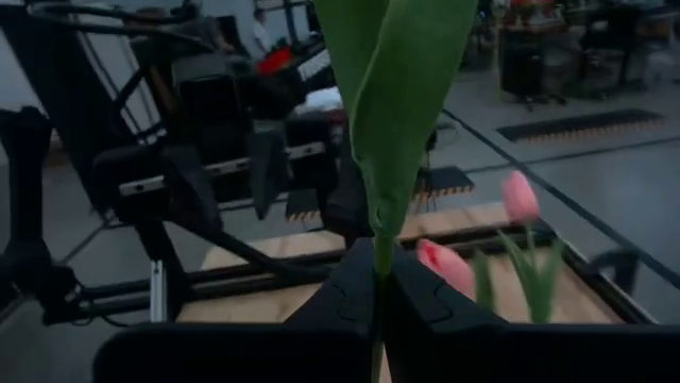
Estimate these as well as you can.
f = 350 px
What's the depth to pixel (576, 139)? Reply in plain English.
2.98 m, roughly.
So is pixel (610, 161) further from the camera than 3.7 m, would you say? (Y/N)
N
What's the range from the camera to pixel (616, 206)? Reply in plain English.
Approximately 2.08 m.
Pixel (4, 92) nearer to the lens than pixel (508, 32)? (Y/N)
Y
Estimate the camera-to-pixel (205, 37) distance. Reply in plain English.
Close to 0.29 m.
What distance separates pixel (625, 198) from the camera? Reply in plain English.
Its depth is about 2.14 m.
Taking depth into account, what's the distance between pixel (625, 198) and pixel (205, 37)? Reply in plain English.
Estimated: 2.66 m.
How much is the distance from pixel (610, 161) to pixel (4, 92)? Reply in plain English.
Estimated: 5.76 m.
